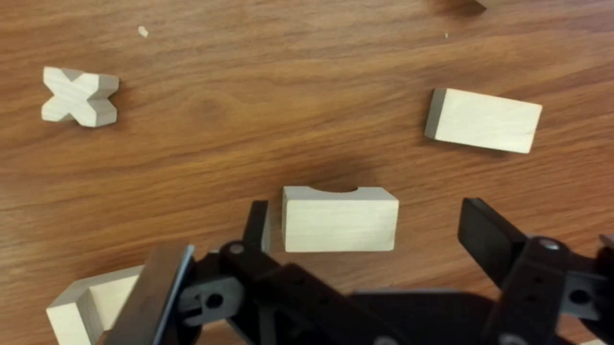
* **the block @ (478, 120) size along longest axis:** 63 millimetres
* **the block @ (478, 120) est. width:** 30 millimetres
